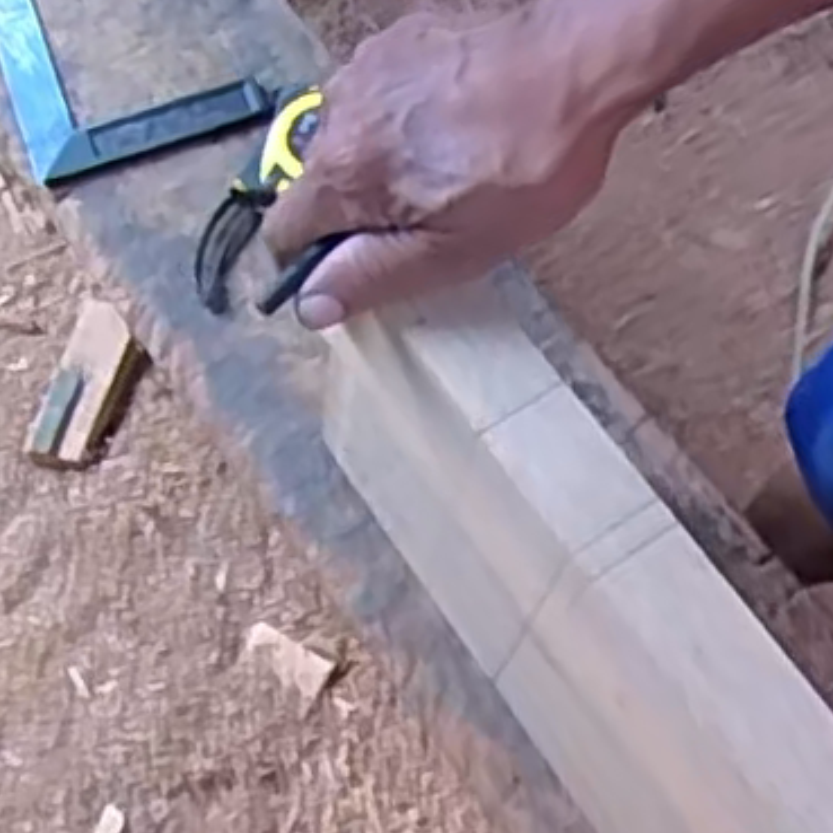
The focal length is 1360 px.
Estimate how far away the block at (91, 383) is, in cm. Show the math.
Opposite edges: (120, 308), (54, 468)
Real size ≈ 11.3 cm
Size in the image = √((120 - 54)² + (468 - 308)²) = 173 px
Distance = focal length · real size / size in the image = 1360 · 11.3 / 173 = 88.8 cm
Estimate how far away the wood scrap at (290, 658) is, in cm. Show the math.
Opposite edges: (244, 639), (329, 684)
Real size ≈ 5.5 cm
Size in the image = √((329 - 244)² + (684 - 639)²) = 96 px
Distance = focal length · real size / size in the image = 1360 · 5.5 / 96 = 77.9 cm
